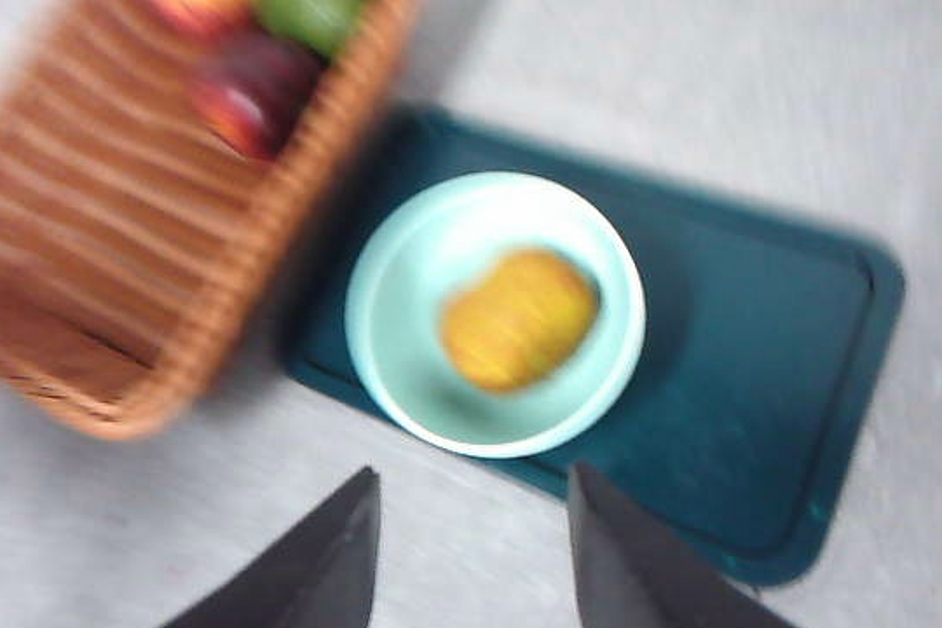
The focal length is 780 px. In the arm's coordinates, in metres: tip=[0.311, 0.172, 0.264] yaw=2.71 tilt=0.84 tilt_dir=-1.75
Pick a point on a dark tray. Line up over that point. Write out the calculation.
Dark tray: pixel (730, 431)
Spot straight below the gripper: (617, 604)
Gap right in the image ≈ 0.054 m
Gap up in the image ≈ 0.069 m
Image right, in the arm's axes = (cos(yaw), sin(yaw)) = (cos(2.71), sin(2.71)) = (-0.908, 0.418)
Image up, in the arm's axes = (-sin(yaw), cos(yaw)) = (-0.418, -0.908)
Move = gap right × image right + gap up × image up = 0.054 × (-0.908, 0.418) + 0.069 × (-0.418, -0.908) = (-0.078, -0.040) m
Goal = tip + move = (0.311, 0.172) + (-0.078, -0.040) = (0.233, 0.132) m
Distance to move = √((-0.078)² + (-0.040)²) = 0.088 m
Lined up before moving (within 0.02 m)? 0.088 ≥ 0.02, so no
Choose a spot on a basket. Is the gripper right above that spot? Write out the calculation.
Basket: pixel (98, 245)
Spot straight below the gripper: (617, 604)
Gap right in the image ≈ -0.273 m
Gap up in the image ≈ 0.188 m
Image right, in the arm's axes = (cos(yaw), sin(yaw)) = (cos(2.71), sin(2.71)) = (-0.908, 0.418)
Image up, in the arm's axes = (-sin(yaw), cos(yaw)) = (-0.418, -0.908)
Move = gap right × image right + gap up × image up = -0.273 × (-0.908, 0.418) + 0.188 × (-0.418, -0.908) = (0.169, -0.285) m
Goal = tip + move = (0.311, 0.172) + (0.169, -0.285) = (0.480, -0.113) m
Distance to move = √(0.169² + (-0.285)²) = 0.331 m
Lined up (within 0.02 m)? 0.331 ≥ 0.02, so no
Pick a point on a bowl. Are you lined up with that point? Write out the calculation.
Bowl: pixel (435, 245)
Spot straight below the gripper: (617, 604)
Gap right in the image ≈ -0.067 m
Gap up in the image ≈ 0.151 m
Image right, in the arm's axes = (cos(yaw), sin(yaw)) = (cos(2.71), sin(2.71)) = (-0.908, 0.418)
Image up, in the arm's axes = (-sin(yaw), cos(yaw)) = (-0.418, -0.908)
Move = gap right × image right + gap up × image up = -0.067 × (-0.908, 0.418) + 0.151 × (-0.418, -0.908) = (-0.002, -0.165) m
Goal = tip + move = (0.311, 0.172) + (-0.002, -0.165) = (0.309, 0.007) m
Distance to move = √((-0.002)² + (-0.165)²) = 0.165 m
Lined up (within 0.02 m)? 0.165 ≥ 0.02, so no
